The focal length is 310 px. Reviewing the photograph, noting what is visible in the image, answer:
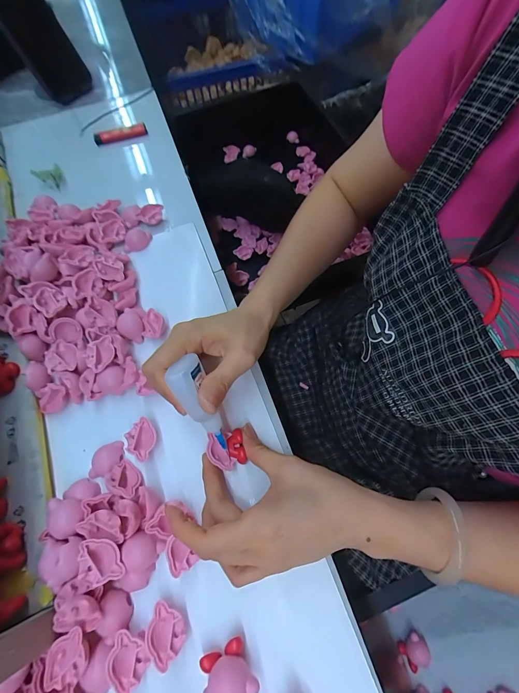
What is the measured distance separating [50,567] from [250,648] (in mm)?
160

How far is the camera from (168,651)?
222 millimetres

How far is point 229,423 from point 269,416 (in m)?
0.040

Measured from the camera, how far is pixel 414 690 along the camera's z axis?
1.322 feet

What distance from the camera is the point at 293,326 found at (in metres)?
0.491

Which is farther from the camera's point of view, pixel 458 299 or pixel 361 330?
pixel 361 330

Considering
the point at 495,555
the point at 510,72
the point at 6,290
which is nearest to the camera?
the point at 510,72

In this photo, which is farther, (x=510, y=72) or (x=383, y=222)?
(x=383, y=222)

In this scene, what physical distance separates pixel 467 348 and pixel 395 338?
5.9 centimetres

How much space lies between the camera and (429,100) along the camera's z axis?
0.232 meters

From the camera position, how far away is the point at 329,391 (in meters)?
0.398

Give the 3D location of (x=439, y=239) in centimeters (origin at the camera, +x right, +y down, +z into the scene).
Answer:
(13.3, -7.9, 22.8)

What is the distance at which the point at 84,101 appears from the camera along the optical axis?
543 millimetres

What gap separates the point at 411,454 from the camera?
0.322 metres

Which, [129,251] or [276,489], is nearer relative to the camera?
[276,489]

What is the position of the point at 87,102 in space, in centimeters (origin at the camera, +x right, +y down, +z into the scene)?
(-30.1, -42.5, 54.1)

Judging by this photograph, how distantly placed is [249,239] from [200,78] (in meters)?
1.094

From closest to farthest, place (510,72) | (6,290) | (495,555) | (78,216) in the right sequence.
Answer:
(510,72) → (495,555) → (6,290) → (78,216)

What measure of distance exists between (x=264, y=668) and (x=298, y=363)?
11.79 inches

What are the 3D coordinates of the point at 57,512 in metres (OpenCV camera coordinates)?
(-0.164, 0.135, 0.251)

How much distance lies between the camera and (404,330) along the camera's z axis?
0.255m

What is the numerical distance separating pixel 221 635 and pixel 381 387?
0.765 feet

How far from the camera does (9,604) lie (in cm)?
22.9
